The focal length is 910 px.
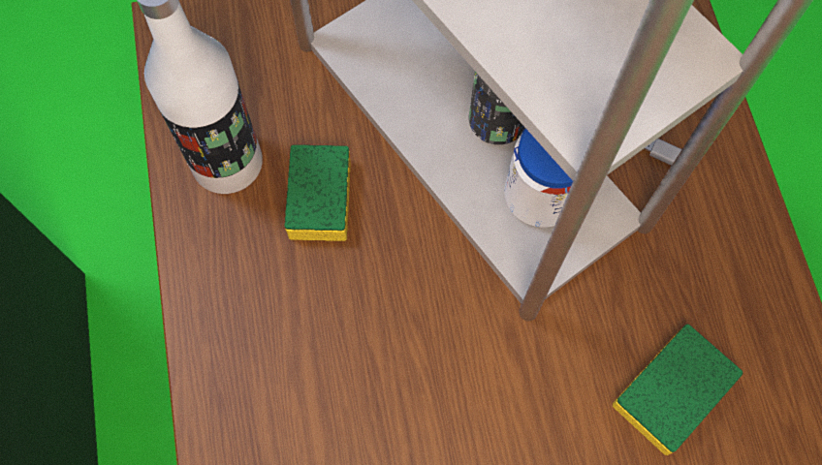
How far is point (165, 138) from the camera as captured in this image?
978 mm

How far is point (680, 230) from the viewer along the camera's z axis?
94.3 centimetres

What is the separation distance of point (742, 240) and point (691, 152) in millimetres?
215

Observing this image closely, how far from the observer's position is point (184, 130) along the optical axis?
82.2 cm

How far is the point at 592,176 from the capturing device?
0.583 metres

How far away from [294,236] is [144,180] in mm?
1046

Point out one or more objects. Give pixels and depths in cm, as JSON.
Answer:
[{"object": "plug", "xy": [663, 151], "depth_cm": 96.4}]

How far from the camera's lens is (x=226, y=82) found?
78.9cm

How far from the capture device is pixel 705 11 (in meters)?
1.040

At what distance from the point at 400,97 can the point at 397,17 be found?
101mm

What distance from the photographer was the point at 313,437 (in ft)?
2.836

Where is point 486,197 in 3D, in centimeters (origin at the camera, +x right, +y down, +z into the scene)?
(7.8, -3.7, 93.9)

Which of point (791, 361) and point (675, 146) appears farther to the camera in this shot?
point (675, 146)

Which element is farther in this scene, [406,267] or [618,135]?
[406,267]

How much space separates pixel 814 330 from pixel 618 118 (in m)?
0.514

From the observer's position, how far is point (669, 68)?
64.8 centimetres

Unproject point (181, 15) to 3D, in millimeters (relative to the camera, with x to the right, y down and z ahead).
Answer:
(-181, -171, 715)

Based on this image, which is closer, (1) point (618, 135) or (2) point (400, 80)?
(1) point (618, 135)
